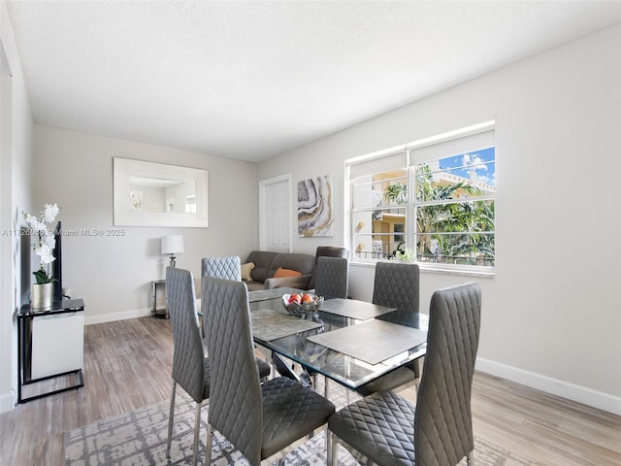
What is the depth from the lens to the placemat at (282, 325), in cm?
163.9
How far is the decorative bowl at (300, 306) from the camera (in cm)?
177.6
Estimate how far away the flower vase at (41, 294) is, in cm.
248.2
